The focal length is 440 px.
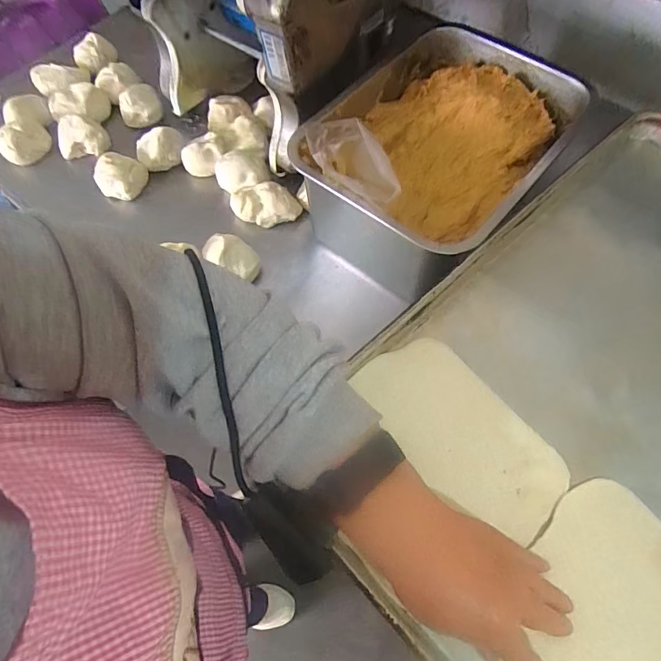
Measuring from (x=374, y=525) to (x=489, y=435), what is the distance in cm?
17.3

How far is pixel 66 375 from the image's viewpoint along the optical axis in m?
0.222

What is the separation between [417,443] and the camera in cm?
37.5

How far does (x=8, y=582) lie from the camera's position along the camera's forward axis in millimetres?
154

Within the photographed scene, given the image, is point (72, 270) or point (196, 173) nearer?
point (72, 270)

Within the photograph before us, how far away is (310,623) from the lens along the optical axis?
1098 millimetres

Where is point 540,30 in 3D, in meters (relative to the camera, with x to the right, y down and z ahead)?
(0.411, -0.579, 0.915)

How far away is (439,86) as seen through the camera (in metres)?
0.642

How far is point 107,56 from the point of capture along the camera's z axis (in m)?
0.801

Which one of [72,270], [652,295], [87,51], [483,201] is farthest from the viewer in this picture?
[87,51]

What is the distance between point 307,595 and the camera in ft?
3.712

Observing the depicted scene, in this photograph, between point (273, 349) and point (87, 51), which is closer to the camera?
point (273, 349)

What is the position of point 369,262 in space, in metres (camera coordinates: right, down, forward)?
(0.054, -0.091, 0.618)

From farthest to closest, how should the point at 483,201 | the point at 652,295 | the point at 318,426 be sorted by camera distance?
the point at 483,201
the point at 652,295
the point at 318,426

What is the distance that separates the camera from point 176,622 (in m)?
0.217

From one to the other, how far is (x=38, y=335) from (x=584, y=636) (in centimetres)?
40.0

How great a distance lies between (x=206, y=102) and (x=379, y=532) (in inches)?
28.53

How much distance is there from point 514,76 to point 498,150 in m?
0.121

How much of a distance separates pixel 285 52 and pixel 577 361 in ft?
1.480

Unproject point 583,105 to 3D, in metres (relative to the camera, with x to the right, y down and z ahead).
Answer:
(0.330, -0.288, 0.602)

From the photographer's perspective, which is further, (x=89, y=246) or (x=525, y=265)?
(x=525, y=265)

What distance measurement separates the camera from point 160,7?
0.644 meters

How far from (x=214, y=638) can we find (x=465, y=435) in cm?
25.6
